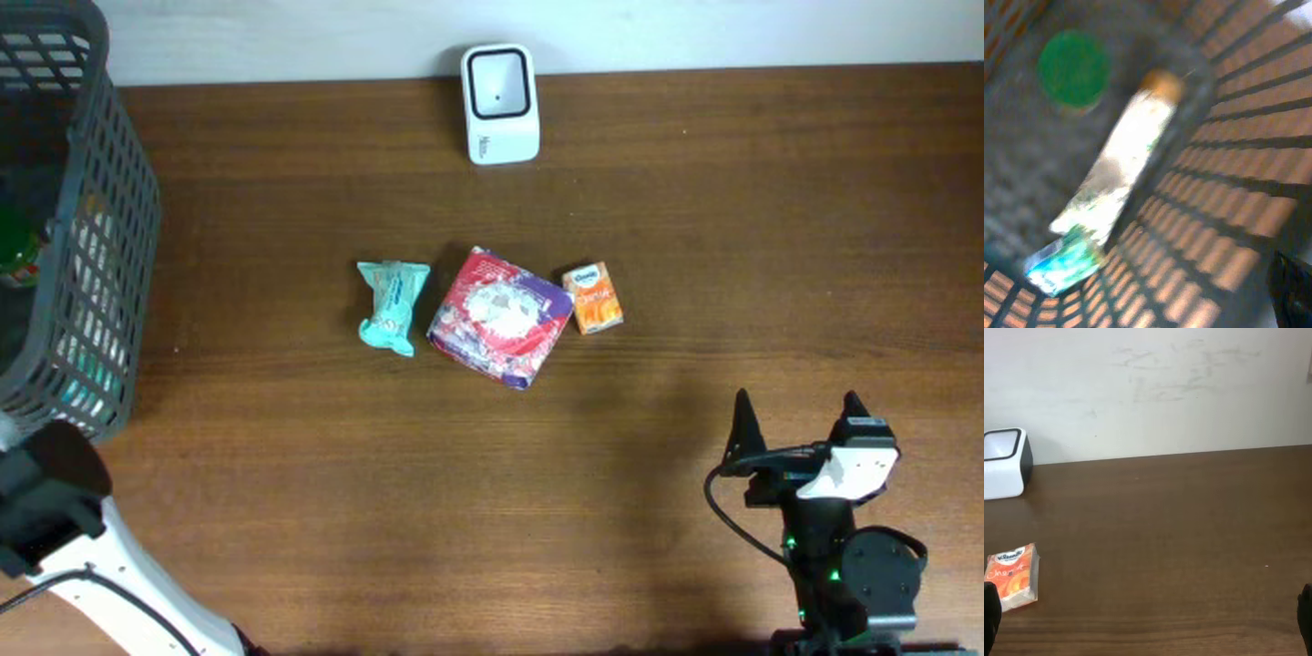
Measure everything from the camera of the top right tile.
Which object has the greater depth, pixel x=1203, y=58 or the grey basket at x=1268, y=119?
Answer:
pixel x=1203, y=58
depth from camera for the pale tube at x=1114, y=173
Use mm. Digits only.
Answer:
327
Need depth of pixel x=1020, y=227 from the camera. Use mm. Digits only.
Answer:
334
